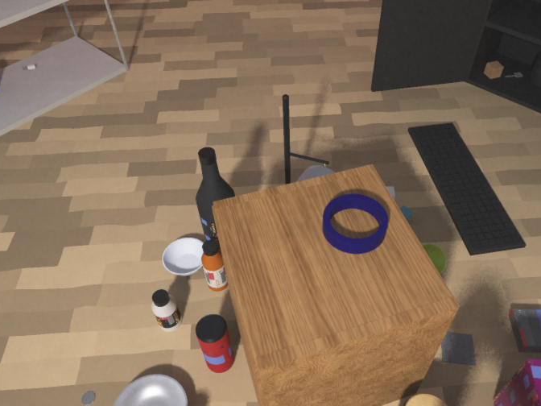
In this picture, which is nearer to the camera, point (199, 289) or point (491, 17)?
point (199, 289)

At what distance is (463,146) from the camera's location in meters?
1.251

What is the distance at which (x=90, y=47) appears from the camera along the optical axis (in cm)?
164.8

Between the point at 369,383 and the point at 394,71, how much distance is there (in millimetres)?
974

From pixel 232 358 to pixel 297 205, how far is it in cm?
33.7

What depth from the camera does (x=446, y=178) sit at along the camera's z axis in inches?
46.15

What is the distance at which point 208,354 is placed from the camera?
2.735ft

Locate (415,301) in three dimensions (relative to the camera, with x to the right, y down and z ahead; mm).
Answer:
(191, 130, 619)

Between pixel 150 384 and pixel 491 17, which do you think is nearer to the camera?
pixel 150 384

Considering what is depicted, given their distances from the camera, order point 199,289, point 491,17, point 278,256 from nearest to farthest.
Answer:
point 278,256 < point 199,289 < point 491,17

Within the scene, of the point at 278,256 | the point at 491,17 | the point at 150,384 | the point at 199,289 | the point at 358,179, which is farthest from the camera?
the point at 491,17

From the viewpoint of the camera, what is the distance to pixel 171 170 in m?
1.259

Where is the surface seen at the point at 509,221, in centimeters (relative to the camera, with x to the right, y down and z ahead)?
(55.3, 4.4, 107.6)

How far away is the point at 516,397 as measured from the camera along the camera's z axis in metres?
0.732

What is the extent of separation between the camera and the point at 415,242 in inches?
26.85

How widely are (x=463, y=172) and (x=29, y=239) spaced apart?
41.53 inches

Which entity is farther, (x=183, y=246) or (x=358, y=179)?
(x=183, y=246)

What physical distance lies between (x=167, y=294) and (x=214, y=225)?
0.157m

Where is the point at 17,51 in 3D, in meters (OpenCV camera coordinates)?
(-0.859, -0.513, 1.676)

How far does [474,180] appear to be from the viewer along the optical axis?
3.814 ft

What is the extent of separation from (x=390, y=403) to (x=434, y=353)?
0.180 meters

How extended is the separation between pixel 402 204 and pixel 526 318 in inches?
14.74

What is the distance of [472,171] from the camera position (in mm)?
1188
